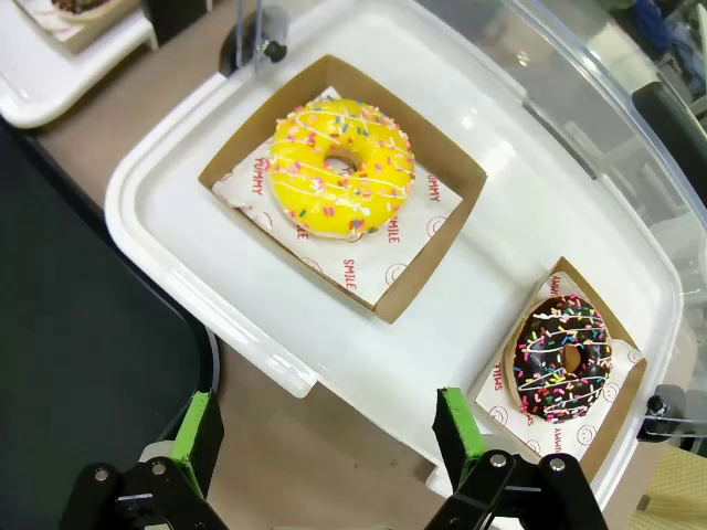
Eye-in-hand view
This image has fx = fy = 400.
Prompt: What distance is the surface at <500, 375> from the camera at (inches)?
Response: 9.2 in.

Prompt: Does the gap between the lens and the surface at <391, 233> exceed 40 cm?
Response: No.

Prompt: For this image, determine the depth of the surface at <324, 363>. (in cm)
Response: 24.0 cm.

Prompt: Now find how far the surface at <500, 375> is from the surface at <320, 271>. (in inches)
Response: 5.1 in.

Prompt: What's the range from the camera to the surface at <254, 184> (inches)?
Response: 9.9 in.

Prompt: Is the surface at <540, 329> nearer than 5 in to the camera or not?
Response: No.

